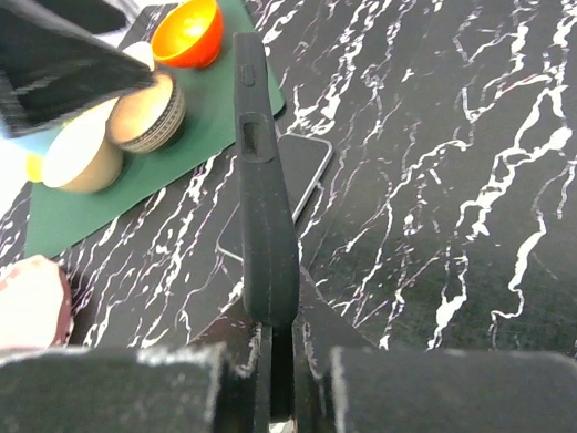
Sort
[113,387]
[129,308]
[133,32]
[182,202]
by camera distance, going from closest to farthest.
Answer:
[113,387]
[129,308]
[182,202]
[133,32]

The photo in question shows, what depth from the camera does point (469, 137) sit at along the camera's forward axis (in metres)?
0.377

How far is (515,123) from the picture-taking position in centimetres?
36.3

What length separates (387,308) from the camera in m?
0.345

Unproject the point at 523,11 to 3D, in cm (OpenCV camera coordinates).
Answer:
(22.3, -19.5, 40.8)

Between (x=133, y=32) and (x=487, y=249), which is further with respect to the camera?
(x=133, y=32)

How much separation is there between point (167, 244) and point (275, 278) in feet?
1.419

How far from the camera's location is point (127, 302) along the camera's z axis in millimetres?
488

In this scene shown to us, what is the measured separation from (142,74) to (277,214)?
7.59 inches

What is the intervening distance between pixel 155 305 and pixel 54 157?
0.946 feet

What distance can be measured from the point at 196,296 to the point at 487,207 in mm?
286

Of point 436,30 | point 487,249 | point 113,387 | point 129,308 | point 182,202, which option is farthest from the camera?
point 182,202

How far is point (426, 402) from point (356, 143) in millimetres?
416

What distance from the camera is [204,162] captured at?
53.3 centimetres

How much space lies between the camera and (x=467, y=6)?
0.444 meters

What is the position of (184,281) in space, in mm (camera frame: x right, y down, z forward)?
(-111, 70, 461)

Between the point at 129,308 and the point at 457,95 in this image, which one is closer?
the point at 457,95

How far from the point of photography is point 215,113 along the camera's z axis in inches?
22.17

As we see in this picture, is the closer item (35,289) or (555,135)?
(555,135)

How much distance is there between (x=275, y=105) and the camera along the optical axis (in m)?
0.512

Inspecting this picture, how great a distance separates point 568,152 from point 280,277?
0.331 m

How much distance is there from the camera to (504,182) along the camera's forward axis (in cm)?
34.5

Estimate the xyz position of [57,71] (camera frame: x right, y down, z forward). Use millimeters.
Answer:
(-122, -76, 225)
